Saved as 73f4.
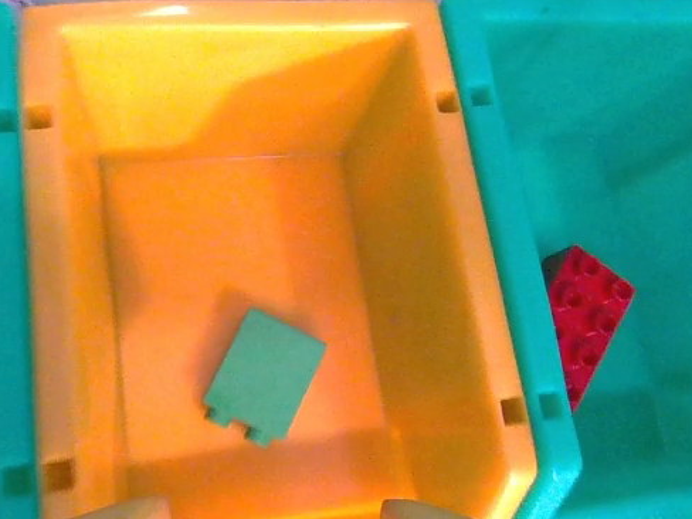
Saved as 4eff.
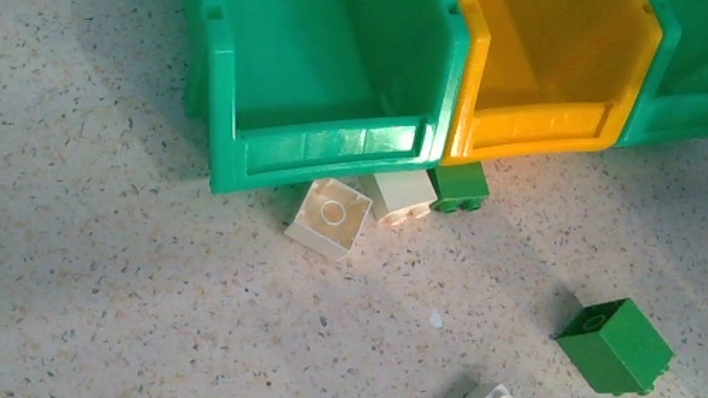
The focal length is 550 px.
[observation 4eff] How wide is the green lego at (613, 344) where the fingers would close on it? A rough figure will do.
2 inches
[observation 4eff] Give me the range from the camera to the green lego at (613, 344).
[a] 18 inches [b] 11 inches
b
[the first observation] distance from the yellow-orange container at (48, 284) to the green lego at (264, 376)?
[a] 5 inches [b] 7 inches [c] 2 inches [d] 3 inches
d
